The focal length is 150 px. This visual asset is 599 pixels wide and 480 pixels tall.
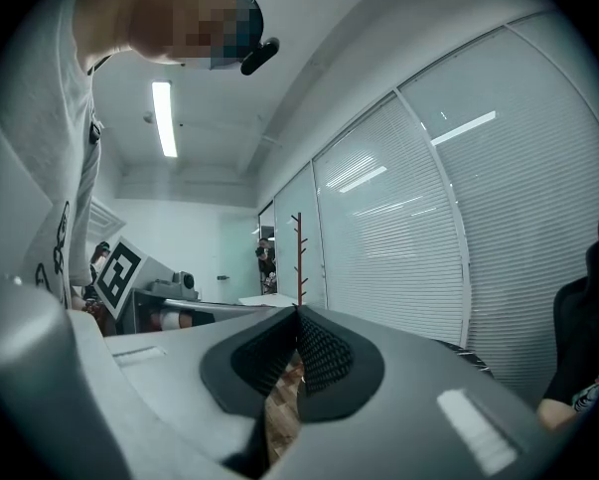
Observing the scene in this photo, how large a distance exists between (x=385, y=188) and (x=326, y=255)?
0.94 meters

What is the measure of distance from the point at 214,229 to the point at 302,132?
284.7 centimetres

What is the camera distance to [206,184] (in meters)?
3.37

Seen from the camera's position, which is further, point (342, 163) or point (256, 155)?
point (256, 155)

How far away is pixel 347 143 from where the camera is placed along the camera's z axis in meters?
1.42

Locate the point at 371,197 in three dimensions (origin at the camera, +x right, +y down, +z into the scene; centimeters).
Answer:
(63.2, -37.7, 122.0)

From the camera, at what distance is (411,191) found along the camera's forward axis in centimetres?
91.7

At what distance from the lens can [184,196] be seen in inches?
120.55

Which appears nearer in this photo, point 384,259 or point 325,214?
point 384,259

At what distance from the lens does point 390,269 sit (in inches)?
41.58

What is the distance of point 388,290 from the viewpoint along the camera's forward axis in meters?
1.05

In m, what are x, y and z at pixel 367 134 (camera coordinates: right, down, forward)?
(0.656, -1.024, 1.198)

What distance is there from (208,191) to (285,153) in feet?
7.38

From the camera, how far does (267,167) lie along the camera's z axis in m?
3.31

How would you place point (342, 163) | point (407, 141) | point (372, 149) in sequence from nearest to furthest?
point (407, 141), point (372, 149), point (342, 163)

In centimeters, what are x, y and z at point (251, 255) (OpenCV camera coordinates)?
(-119.9, 40.3, 367.8)

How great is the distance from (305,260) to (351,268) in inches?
29.34

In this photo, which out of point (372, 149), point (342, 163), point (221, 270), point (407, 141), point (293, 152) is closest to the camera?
point (407, 141)

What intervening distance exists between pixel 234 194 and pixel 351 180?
3291mm

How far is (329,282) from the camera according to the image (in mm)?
1629

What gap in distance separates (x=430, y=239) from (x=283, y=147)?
2835mm

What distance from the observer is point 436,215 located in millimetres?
774

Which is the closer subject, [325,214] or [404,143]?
[404,143]
